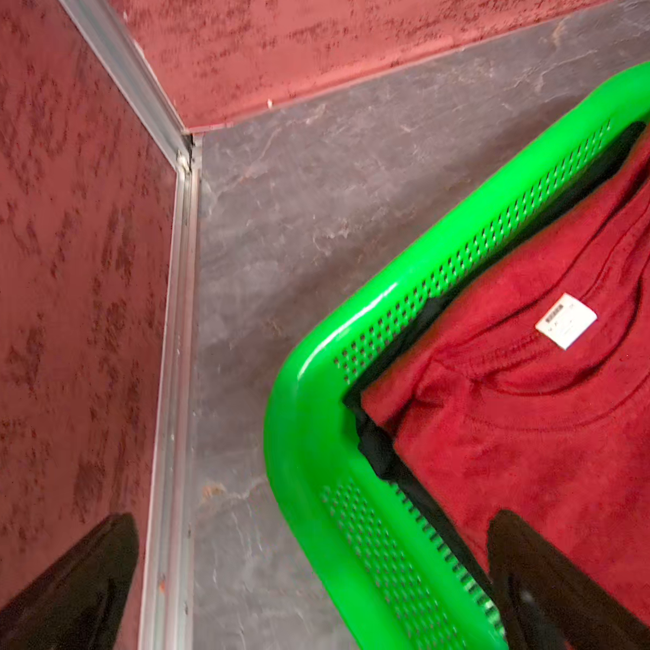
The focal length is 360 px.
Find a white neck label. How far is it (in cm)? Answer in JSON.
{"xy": [565, 321], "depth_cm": 22.0}
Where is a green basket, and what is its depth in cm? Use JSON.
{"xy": [300, 449], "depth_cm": 20.2}
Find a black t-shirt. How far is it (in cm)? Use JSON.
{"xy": [379, 449], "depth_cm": 23.5}
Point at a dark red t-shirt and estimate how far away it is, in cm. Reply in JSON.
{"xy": [636, 449], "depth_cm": 19.7}
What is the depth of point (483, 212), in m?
0.229
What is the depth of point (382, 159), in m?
0.388
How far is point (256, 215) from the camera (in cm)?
39.9
